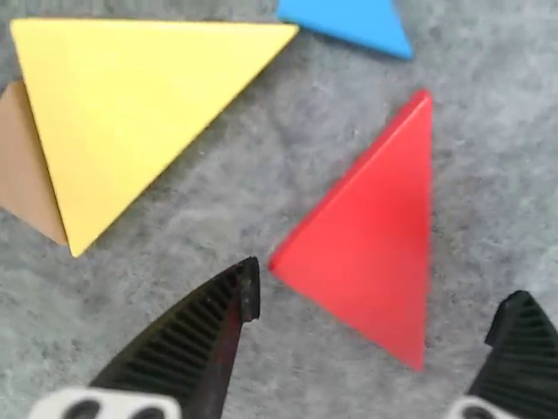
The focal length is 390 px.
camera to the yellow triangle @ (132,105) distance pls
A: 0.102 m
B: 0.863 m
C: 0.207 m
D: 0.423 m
A
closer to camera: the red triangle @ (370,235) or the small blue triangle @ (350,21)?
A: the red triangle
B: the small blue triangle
B
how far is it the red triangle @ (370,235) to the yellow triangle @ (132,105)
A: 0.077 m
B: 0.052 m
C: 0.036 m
A
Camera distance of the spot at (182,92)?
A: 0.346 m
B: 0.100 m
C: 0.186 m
B
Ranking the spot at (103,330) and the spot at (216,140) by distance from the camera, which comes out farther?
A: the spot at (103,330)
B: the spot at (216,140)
A
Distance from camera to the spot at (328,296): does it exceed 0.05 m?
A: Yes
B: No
A
